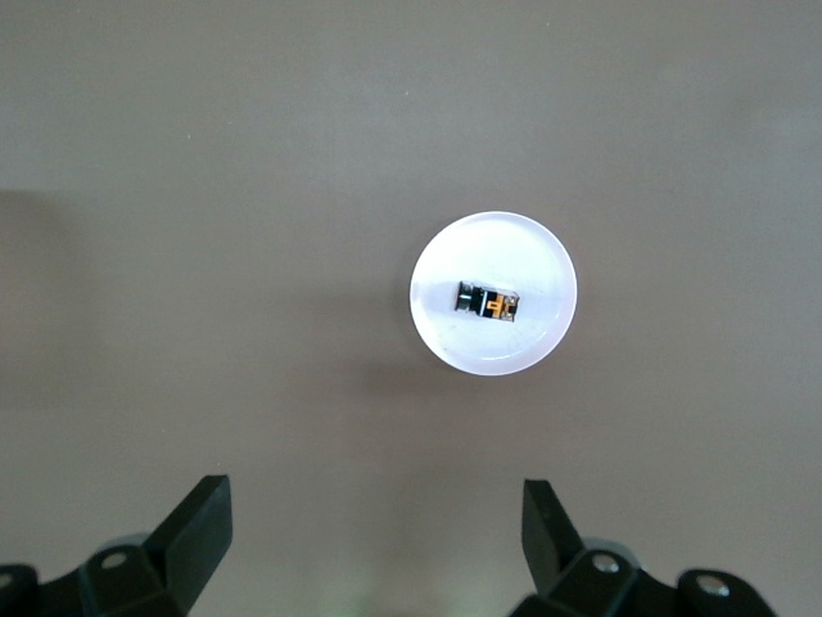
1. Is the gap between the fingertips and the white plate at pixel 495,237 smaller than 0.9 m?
yes
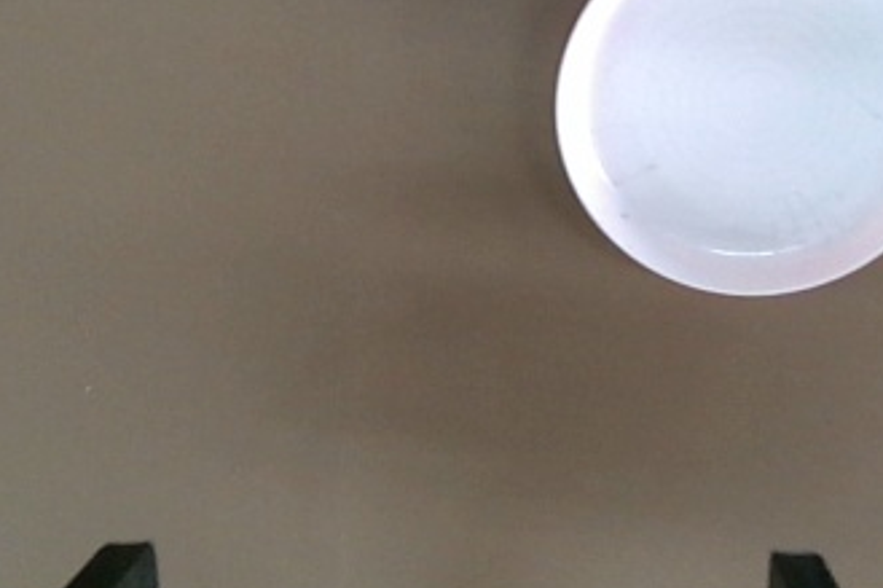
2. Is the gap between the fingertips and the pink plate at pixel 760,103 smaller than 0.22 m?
no
